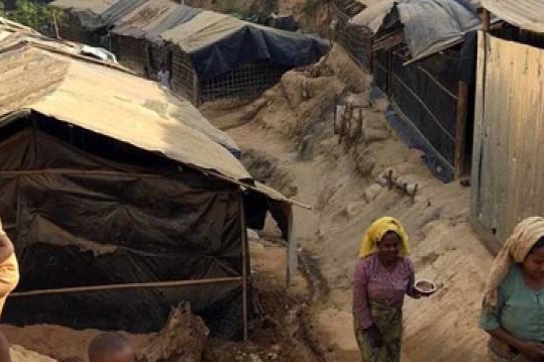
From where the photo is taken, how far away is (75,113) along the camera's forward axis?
765 centimetres

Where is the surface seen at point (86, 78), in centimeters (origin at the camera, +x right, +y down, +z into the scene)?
(-243, -135, 1045)

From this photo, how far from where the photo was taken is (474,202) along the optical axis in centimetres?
859

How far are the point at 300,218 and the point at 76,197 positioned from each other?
5899 mm

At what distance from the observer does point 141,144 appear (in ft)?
24.6

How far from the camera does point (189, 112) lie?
36.9ft

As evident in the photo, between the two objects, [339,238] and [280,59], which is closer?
[339,238]

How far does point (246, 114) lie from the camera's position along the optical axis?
65.2 ft

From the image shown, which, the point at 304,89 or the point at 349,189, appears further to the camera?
the point at 304,89

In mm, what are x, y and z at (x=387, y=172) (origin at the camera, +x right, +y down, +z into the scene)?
(1682, -117, 11762)

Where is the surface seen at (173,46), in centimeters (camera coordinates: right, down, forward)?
(-263, -357, 2132)

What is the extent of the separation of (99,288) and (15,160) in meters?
1.49

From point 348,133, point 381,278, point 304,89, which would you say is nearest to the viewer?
point 381,278

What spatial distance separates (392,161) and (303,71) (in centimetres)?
768

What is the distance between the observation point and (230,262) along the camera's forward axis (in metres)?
8.18

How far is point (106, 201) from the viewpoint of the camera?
781cm

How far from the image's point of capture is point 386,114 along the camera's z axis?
46.9ft

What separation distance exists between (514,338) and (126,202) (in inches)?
176

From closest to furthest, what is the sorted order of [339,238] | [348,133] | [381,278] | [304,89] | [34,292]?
[381,278]
[34,292]
[339,238]
[348,133]
[304,89]

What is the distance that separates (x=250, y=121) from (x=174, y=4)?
784 cm

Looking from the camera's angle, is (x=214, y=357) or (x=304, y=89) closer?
(x=214, y=357)

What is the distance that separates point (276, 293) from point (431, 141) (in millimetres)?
3644

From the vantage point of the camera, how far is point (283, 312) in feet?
30.3
